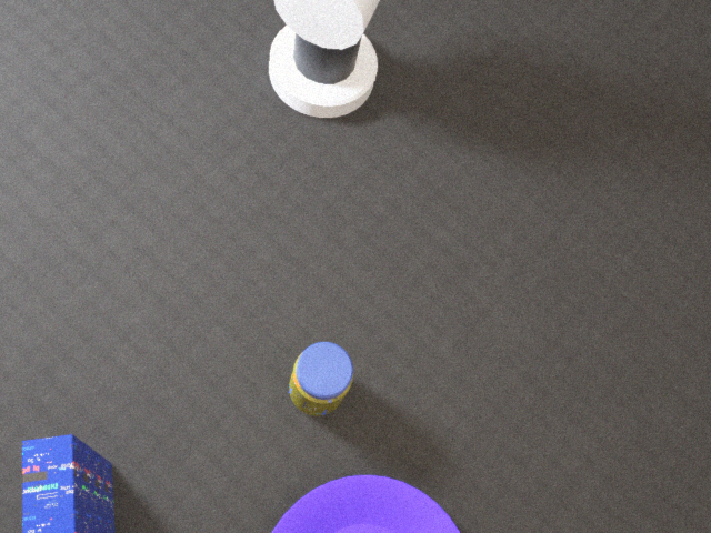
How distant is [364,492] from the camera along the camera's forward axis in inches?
30.75

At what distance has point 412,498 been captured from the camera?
2.568 feet

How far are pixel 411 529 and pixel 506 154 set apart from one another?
482mm

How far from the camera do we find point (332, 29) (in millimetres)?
807

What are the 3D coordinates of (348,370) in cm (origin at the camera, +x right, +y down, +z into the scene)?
(-0.7, 10.3, 74.4)

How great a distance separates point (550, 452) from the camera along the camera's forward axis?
0.841 meters

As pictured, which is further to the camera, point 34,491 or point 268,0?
point 268,0

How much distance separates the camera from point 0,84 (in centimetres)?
90.9

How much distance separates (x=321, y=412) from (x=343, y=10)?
421mm

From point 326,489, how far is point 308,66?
0.493 m

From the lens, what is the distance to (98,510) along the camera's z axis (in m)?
0.669

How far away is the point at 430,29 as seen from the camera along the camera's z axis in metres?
1.032

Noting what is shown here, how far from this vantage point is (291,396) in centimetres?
80.8

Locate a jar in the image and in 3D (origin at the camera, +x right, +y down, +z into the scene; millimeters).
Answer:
[320,379], at (-34, 111, 737)

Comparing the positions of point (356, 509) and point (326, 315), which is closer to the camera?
point (356, 509)

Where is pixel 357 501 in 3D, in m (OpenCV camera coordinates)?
(0.002, 0.245, 0.780)

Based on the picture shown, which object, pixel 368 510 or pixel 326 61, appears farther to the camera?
pixel 326 61

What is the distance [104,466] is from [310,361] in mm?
223
